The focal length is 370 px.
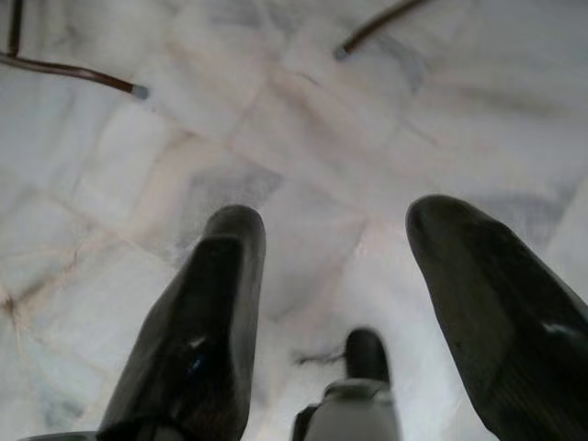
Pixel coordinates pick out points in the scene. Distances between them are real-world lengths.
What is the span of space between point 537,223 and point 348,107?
1.294 ft

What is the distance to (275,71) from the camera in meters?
0.775

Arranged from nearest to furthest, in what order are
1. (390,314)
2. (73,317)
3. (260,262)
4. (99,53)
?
(260,262), (390,314), (73,317), (99,53)

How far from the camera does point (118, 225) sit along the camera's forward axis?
2.404ft

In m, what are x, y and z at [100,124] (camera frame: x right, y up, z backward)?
(-0.430, 0.207, -0.815)

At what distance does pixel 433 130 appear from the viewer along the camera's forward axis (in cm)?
68.8

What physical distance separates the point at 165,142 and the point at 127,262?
10.08 inches

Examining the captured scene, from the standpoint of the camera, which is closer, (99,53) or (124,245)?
(124,245)

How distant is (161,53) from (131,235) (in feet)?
1.401

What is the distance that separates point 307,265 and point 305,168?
0.182 metres

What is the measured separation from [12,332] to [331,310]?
61.6 cm

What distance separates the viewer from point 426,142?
681 mm

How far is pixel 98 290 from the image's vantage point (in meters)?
0.702

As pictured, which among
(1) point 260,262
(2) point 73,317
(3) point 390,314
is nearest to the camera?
(1) point 260,262

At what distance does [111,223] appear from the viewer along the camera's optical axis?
2.417 feet

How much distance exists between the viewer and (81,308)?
69.9 centimetres

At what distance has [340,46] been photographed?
0.759 m

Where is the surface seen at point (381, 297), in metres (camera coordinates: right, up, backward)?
(0.147, -0.133, -0.621)

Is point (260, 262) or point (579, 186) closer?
point (260, 262)

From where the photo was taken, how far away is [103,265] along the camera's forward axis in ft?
2.342

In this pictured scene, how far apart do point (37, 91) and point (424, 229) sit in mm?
1032

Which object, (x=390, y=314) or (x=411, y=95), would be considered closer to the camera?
(x=390, y=314)

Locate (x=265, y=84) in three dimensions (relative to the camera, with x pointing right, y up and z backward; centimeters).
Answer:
(-5.9, 27.9, -77.0)
